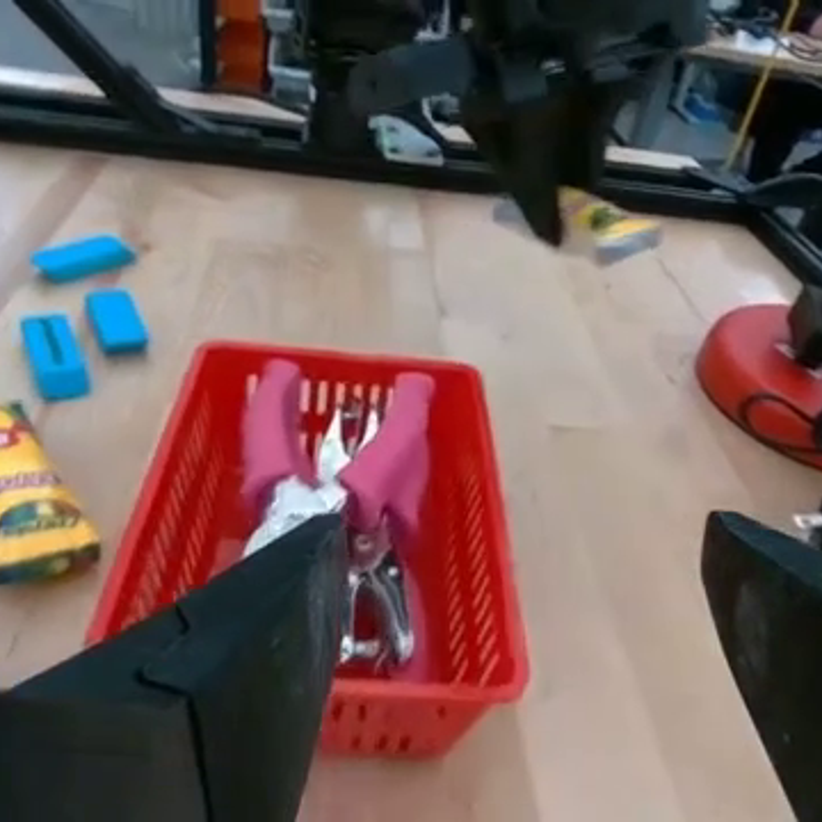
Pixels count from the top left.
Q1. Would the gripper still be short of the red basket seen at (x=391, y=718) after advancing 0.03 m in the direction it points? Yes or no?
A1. yes

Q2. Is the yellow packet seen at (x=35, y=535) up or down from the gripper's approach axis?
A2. down

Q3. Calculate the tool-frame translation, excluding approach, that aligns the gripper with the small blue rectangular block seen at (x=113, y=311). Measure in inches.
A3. left 7.3 in / down 1.1 in

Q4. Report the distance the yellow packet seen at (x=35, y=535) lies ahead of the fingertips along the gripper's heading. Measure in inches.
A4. around 4.9 in

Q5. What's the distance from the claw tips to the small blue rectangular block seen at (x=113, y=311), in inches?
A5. around 13.2 in

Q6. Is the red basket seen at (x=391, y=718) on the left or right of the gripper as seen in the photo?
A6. left

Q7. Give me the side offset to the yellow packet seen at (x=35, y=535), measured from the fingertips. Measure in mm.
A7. left 153 mm

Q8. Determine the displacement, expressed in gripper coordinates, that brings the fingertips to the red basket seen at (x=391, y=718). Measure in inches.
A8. left 1.1 in / down 3.7 in / forward 2.5 in

